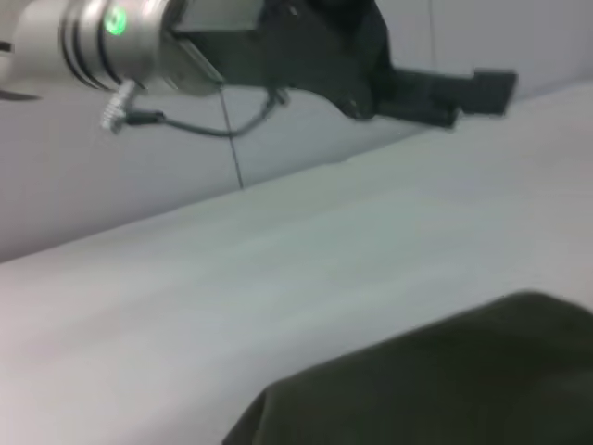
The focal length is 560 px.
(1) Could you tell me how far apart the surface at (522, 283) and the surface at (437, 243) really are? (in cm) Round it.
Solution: 11 cm.
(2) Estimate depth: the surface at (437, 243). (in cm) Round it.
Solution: 54 cm.
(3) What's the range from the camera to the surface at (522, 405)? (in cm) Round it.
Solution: 31 cm.
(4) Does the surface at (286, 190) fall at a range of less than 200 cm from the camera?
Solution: Yes.
